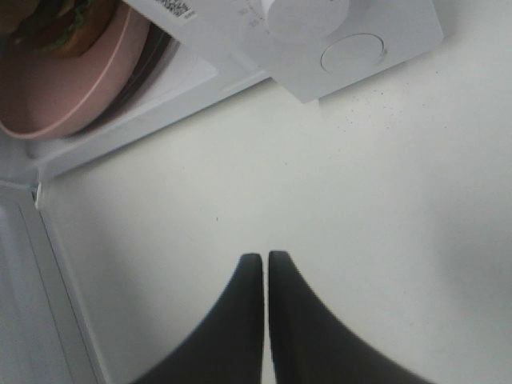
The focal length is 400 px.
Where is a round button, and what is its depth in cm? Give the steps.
Pixel: (352, 54)
Edges: (322, 56), (383, 50)
Apparent size = √((383 - 322)² + (56 - 50)²) = 61 px
Actual size ≈ 3.3 cm
Depth = focal length · actual size / apparent size = 400 · 3.3 / 61 = 21.6 cm
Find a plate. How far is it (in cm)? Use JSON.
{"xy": [72, 87], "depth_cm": 32.8}
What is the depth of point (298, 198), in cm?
26.2
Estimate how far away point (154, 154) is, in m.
0.336
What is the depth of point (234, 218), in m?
0.283
